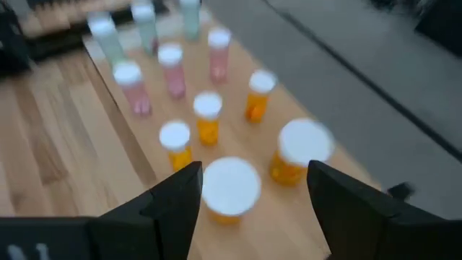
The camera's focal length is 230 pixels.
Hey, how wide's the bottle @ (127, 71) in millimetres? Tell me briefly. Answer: Close to 22 mm.
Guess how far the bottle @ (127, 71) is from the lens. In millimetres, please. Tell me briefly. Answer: The camera is 231 mm from the bottle @ (127, 71).
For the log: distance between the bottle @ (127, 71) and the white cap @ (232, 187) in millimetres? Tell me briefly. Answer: 156 mm
